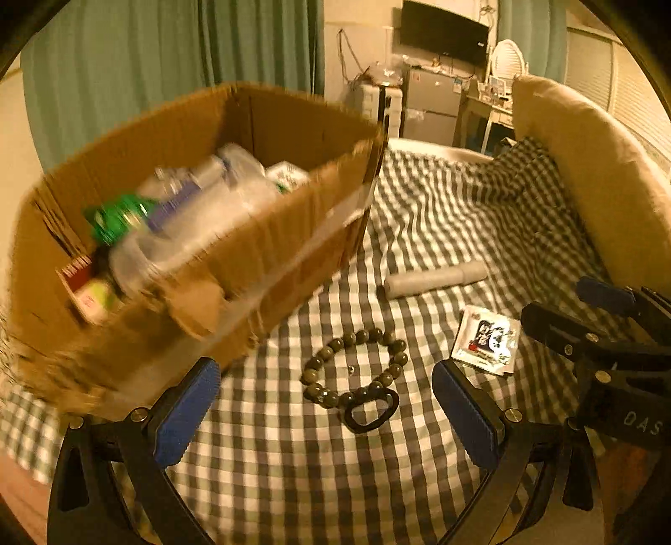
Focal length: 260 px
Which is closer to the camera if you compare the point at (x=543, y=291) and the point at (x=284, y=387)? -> The point at (x=284, y=387).
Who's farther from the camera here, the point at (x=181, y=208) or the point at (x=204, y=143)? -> The point at (x=204, y=143).
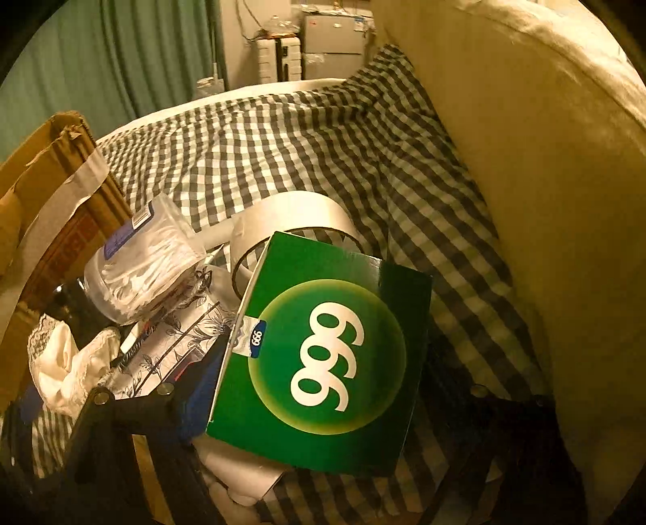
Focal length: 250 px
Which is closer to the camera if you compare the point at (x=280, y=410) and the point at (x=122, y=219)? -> The point at (x=280, y=410).
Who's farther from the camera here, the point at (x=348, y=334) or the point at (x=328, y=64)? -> The point at (x=328, y=64).
